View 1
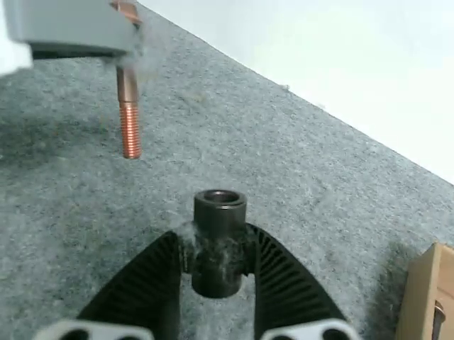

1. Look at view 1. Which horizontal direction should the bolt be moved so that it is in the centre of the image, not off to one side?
right
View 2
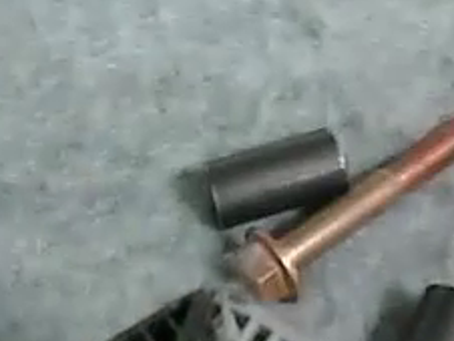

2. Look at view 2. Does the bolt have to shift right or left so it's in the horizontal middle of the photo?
left
